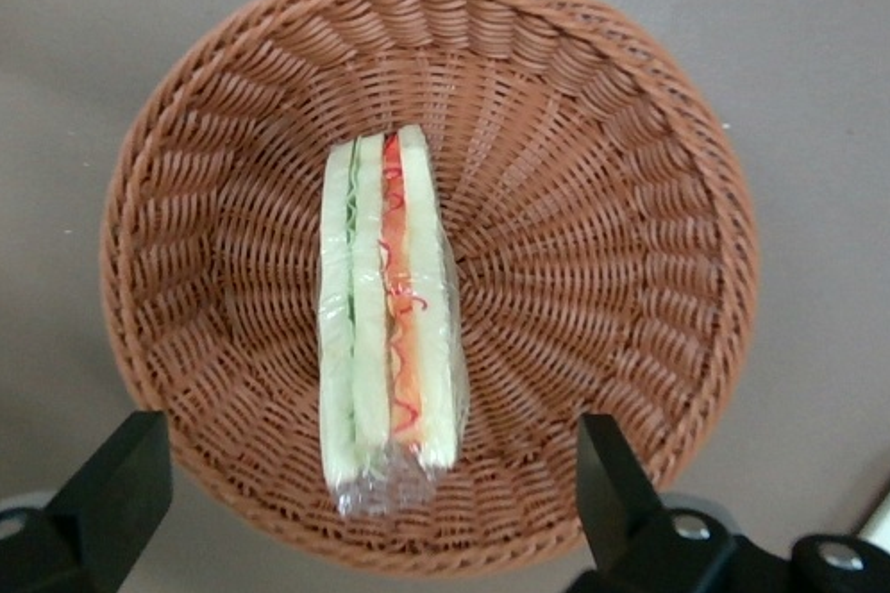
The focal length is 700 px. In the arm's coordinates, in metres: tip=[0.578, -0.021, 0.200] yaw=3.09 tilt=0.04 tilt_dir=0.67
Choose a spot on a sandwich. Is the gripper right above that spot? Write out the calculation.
Sandwich: pixel (385, 318)
Where the gripper would land: (407, 279)
Offset right in the picture ≈ -0.008 m
Offset up in the picture ≈ -0.013 m
Picture right, in the arm's axes = (cos(yaw), sin(yaw)) = (cos(3.09), sin(3.09)) = (-0.999, 0.052)
Picture up, in the arm's axes = (-sin(yaw), cos(yaw)) = (-0.052, -0.999)
Move = offset right × picture right + offset up × picture up = -0.008 × (-0.999, 0.052) + (-0.013) × (-0.052, -0.999) = (0.009, 0.013) m
New position = tip + move = (0.578, -0.021) + (0.009, 0.013) = (0.587, -0.008) m
Length of the move = √(0.009² + 0.013²) = 0.016 m
Lined up (within 0.02 m)? 0.016 < 0.02, so yes
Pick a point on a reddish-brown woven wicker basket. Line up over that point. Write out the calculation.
Reddish-brown woven wicker basket: pixel (603, 124)
Where the gripper would land: (407, 279)
Offset right in the picture ≈ 0.090 m
Offset up in the picture ≈ 0.055 m
Picture right, in the arm's axes = (cos(yaw), sin(yaw)) = (cos(3.09), sin(3.09)) = (-0.999, 0.052)
Picture up, in the arm's axes = (-sin(yaw), cos(yaw)) = (-0.052, -0.999)
Move = offset right × picture right + offset up × picture up = 0.090 × (-0.999, 0.052) + 0.055 × (-0.052, -0.999) = (-0.093, -0.050) m
New position = tip + move = (0.578, -0.021) + (-0.093, -0.050) = (0.485, -0.071) m
Length of the move = √((-0.093)² + (-0.050)²) = 0.106 m
Lined up already (within 0.02 m)? 0.106 ≥ 0.02, so no
